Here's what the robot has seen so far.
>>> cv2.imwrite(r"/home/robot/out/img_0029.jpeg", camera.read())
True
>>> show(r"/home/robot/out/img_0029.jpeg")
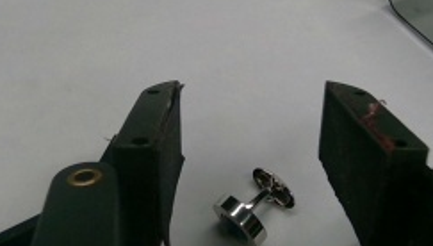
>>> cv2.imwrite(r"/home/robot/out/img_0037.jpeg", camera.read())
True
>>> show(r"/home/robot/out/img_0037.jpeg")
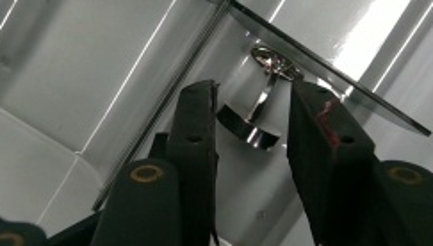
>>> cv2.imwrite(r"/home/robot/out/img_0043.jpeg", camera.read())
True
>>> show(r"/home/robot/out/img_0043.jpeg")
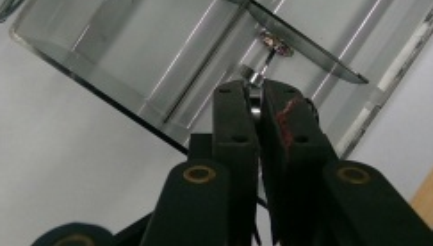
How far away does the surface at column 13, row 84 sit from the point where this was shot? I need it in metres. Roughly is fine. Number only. 0.17
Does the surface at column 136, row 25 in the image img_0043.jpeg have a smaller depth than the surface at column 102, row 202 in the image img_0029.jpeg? No.
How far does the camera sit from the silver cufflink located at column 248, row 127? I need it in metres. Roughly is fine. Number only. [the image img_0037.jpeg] 0.09
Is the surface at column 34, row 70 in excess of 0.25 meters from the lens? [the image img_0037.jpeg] No.
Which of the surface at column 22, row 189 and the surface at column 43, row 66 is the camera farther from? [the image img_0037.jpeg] surface at column 43, row 66
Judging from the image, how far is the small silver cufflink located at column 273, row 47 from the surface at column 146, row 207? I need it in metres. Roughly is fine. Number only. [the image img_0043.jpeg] 0.09
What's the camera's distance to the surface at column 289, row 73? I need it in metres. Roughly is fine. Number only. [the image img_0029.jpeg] 0.16
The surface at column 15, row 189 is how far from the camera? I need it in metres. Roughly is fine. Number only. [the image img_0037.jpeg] 0.09
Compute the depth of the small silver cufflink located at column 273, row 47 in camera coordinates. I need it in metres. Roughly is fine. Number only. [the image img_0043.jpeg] 0.17
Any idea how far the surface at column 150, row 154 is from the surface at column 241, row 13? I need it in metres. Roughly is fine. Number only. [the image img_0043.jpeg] 0.08
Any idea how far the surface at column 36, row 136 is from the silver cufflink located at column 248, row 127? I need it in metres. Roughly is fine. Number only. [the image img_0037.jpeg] 0.06
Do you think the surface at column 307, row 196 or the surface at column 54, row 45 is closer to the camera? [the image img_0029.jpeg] surface at column 307, row 196
